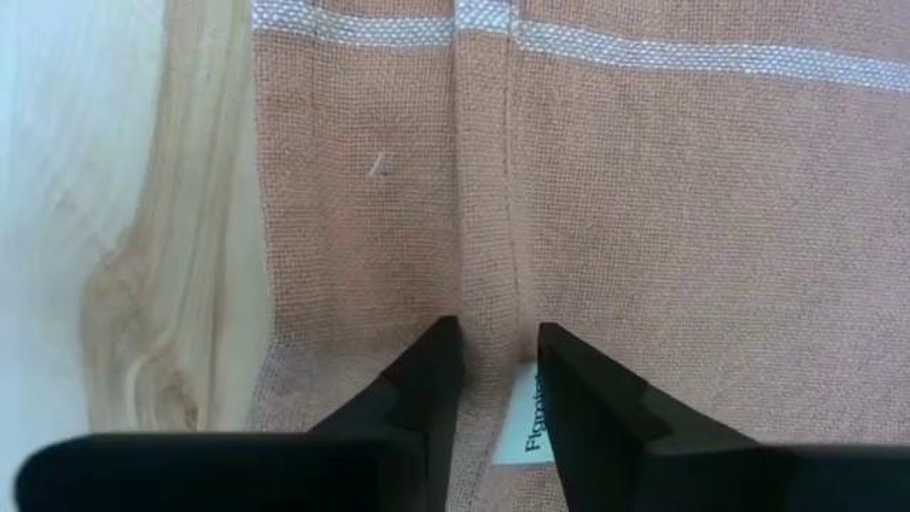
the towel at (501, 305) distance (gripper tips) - 0.7 centimetres
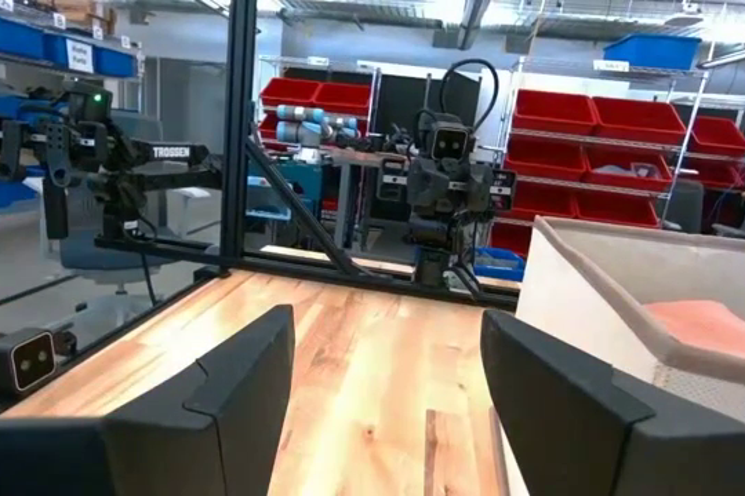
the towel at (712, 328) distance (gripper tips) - 34.5 centimetres
